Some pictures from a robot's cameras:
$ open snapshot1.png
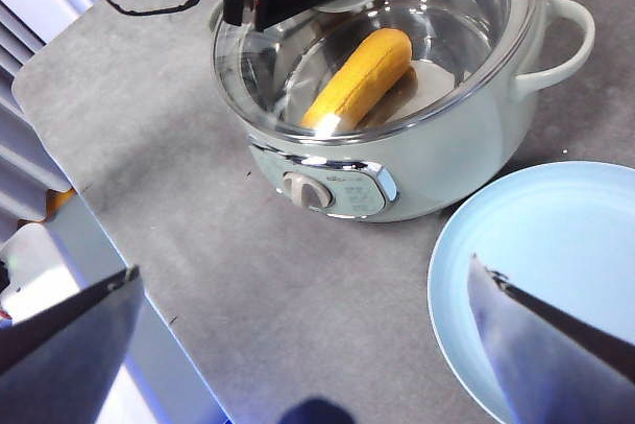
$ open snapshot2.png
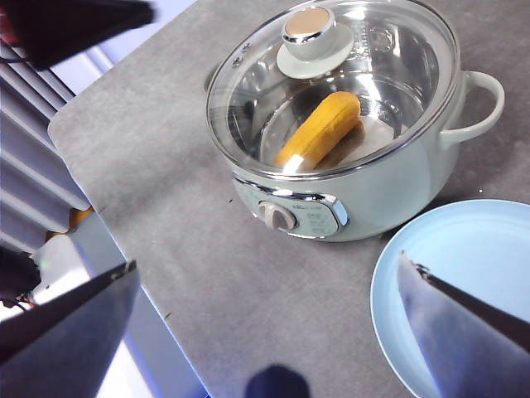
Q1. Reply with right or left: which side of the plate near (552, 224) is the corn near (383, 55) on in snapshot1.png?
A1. left

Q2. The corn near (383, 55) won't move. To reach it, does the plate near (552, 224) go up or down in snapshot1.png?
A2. up

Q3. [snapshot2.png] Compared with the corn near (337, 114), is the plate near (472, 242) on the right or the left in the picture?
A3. right

